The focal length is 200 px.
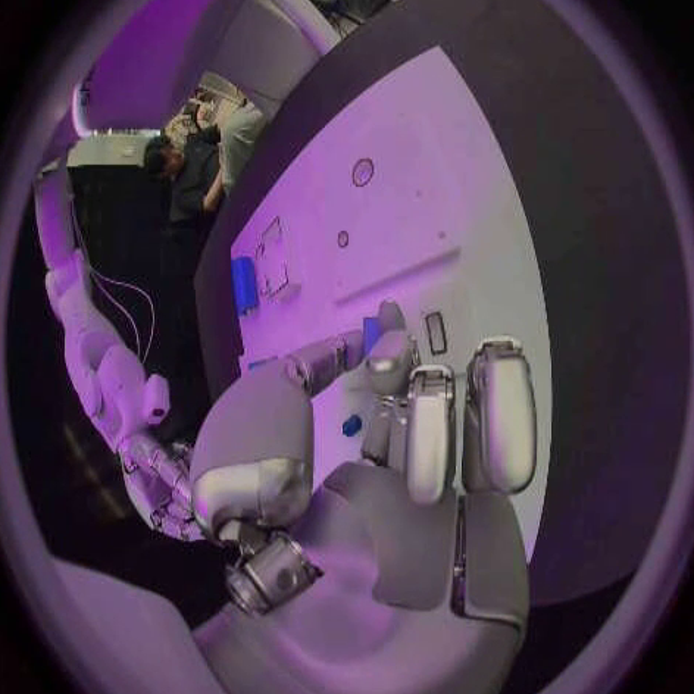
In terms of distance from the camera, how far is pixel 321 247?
0.185m

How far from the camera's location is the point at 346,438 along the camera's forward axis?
199 millimetres

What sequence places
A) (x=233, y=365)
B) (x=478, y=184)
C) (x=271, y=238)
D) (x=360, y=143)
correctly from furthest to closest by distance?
(x=233, y=365), (x=271, y=238), (x=360, y=143), (x=478, y=184)

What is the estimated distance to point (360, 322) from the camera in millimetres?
169

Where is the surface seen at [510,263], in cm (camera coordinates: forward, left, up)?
(10.1, -10.8, 4.4)

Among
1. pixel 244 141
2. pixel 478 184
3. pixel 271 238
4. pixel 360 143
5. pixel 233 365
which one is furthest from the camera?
pixel 244 141

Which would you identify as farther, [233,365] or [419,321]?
[233,365]

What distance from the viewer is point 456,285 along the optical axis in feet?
0.403

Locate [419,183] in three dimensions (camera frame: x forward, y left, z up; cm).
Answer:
(12.4, -5.3, 9.8)

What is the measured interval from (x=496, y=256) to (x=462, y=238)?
2.5cm

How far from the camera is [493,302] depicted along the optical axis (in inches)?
4.37

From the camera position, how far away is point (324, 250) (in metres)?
0.182

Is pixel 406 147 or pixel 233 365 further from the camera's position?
pixel 233 365

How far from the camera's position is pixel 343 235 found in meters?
0.166

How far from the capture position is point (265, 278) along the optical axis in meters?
0.229

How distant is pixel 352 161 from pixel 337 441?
0.224 meters

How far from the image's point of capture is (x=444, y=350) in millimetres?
130

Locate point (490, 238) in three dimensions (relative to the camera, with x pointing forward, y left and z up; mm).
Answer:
(106, -96, 59)

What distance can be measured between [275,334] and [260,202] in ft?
0.532

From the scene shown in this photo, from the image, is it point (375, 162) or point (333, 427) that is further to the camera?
point (333, 427)

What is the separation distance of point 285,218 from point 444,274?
0.171m
